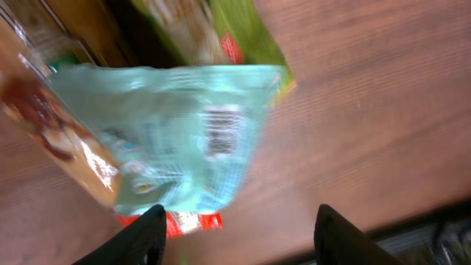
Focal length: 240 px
[request] Suppose the wrist-camera picture is spun 180 degrees. Of the red pasta packet near (x=184, y=223) or the barcode, which ends up closer to the image's bottom?
[reply] the barcode
[request] Would a depth camera at this viewpoint give the barcode a lesser depth reading than the red pasta packet near (x=184, y=223)?
[reply] yes
[request] If this image were a map with north pointing down, which of the red pasta packet near (x=184, y=223) or the barcode would lie further north?
[reply] the red pasta packet
